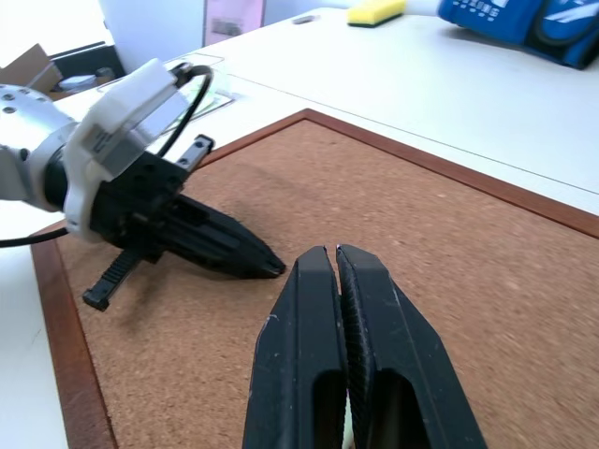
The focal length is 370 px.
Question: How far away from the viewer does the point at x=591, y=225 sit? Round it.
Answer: 22 centimetres.

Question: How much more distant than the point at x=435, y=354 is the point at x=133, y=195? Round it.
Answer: 14 centimetres.

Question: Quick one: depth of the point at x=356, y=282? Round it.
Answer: 8 centimetres.

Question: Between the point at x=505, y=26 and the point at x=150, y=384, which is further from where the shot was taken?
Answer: The point at x=505, y=26.

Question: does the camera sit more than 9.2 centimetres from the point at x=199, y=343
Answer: Yep.

